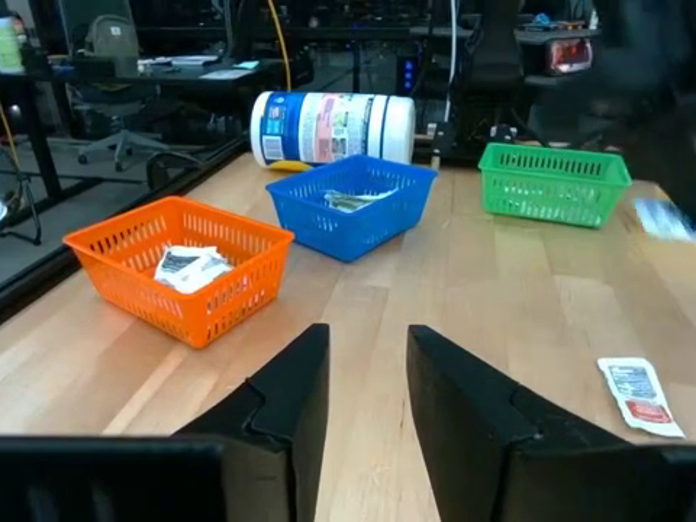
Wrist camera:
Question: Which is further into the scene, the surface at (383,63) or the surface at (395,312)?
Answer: The surface at (383,63) is farther.

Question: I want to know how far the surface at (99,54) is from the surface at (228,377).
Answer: They're about 357 centimeters apart.

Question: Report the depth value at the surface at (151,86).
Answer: I'd say 220 centimeters.

